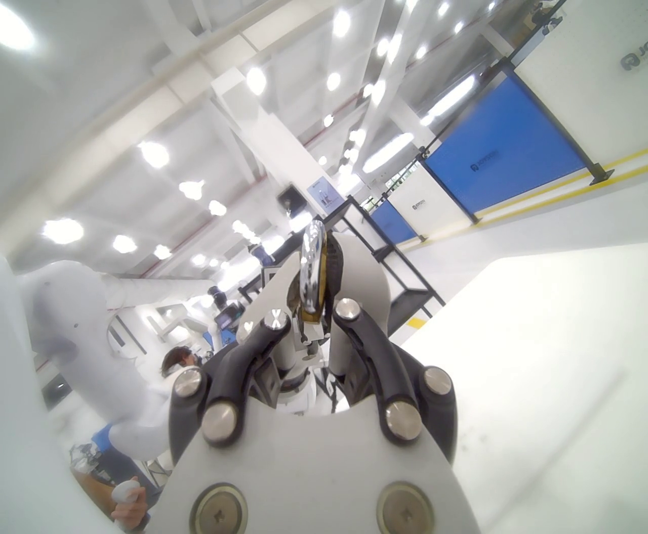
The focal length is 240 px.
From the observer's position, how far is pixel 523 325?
1.294ft

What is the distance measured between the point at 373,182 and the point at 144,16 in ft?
16.305

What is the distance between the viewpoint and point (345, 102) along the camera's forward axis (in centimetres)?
486.7

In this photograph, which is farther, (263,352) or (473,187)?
(473,187)

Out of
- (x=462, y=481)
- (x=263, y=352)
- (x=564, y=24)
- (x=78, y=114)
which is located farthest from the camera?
(x=78, y=114)

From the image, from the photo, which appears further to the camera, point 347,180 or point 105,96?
point 347,180

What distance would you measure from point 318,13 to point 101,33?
224.9cm

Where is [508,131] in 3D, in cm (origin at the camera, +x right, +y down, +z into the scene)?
(163.7, -109.6, 203.9)

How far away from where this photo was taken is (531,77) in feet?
5.305

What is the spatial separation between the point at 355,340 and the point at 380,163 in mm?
6490

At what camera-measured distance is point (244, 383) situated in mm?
69

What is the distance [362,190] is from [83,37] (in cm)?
528.8

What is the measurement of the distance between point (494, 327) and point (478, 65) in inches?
270.38

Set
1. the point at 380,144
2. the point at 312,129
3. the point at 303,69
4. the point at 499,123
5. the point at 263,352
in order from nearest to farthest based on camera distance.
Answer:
the point at 263,352
the point at 499,123
the point at 303,69
the point at 312,129
the point at 380,144

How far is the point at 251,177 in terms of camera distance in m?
5.061

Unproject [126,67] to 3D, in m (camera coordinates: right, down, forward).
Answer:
(-2.013, -1.953, 2.328)

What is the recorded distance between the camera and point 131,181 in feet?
10.891

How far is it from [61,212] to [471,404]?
409.8cm

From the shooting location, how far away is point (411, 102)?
554.3 cm

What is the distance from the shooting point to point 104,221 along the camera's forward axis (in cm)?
350.1

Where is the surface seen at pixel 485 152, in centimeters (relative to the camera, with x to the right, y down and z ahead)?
(163.2, -103.3, 235.1)

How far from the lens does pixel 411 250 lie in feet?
14.510

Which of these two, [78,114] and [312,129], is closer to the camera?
[78,114]
